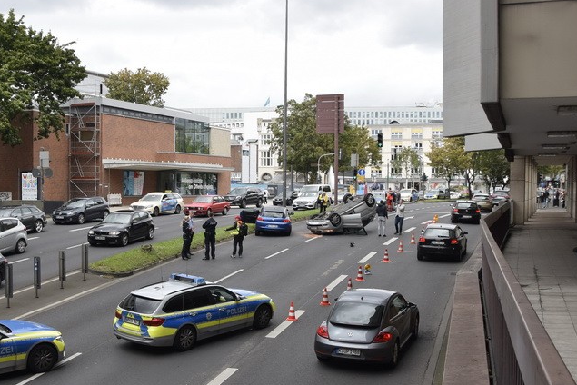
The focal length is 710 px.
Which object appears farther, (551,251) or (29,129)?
(29,129)

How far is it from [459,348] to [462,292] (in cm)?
660

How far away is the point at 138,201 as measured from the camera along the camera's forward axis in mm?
51916

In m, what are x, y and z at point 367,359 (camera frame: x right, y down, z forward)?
(1.47, 3.11, 13.31)

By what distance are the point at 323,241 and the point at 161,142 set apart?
1190 inches

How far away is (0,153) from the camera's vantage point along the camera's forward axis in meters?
53.0

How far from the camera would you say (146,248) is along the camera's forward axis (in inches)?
1082

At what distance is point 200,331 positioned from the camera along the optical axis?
51.2 ft

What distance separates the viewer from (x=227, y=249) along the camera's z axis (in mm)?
30731

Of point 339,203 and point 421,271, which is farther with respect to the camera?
point 339,203

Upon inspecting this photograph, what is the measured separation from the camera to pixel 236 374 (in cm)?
1348

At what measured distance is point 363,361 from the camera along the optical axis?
44.5 feet

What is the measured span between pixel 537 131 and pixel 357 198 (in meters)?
25.9

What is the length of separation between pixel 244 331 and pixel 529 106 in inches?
343

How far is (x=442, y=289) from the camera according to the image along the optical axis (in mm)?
22043

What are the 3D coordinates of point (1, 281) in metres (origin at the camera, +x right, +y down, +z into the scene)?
(-8.89, 2.74, 21.43)

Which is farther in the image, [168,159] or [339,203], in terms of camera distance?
[168,159]

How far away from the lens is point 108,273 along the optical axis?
944 inches

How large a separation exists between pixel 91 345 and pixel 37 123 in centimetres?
3425

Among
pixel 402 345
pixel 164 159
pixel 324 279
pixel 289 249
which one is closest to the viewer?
pixel 402 345

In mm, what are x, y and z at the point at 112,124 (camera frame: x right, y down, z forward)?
(-13521, -5194, 54163)

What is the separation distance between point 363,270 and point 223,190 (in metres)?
46.5

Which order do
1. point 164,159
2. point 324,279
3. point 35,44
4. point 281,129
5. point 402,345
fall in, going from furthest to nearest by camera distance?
point 281,129
point 164,159
point 35,44
point 324,279
point 402,345
